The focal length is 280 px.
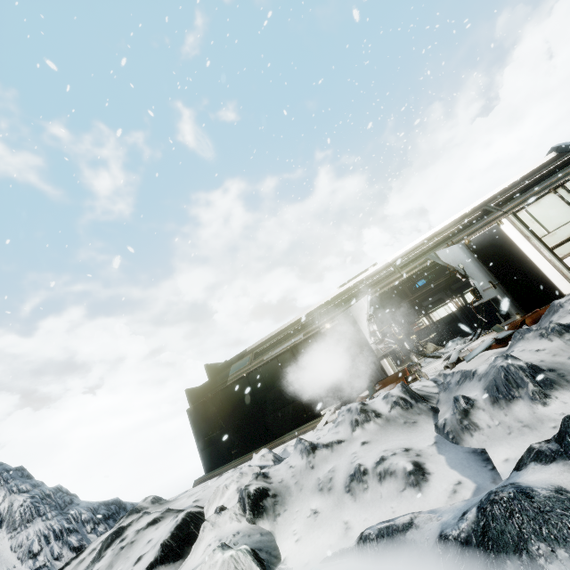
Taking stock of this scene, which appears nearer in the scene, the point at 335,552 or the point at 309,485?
the point at 335,552

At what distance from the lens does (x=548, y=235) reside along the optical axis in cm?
810

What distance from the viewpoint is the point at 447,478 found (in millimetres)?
3617

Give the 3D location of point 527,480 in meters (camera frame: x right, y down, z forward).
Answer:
(2.31, 1.86, 2.71)

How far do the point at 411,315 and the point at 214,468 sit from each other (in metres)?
13.1

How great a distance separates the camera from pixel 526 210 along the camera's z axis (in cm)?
843

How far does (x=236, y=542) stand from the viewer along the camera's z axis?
438cm

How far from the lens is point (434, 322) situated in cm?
1645

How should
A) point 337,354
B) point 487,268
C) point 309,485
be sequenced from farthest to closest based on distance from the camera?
point 337,354 > point 487,268 > point 309,485

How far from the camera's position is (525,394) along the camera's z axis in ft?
13.2

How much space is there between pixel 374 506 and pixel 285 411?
715 centimetres

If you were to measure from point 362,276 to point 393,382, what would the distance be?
19.3 ft

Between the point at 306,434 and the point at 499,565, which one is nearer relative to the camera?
the point at 499,565

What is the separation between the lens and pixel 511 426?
155 inches

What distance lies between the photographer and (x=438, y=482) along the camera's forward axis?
3.62m

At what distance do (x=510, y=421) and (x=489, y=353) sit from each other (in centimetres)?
368

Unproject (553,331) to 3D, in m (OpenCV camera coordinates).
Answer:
(4.50, 0.78, 4.78)

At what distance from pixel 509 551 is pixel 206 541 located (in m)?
4.45

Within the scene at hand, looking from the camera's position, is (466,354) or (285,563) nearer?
(285,563)

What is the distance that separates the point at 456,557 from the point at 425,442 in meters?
2.13

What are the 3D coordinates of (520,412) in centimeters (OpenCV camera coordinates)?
(328, 178, 397)

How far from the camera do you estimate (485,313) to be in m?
15.4

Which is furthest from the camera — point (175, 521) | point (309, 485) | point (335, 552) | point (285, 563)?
point (175, 521)
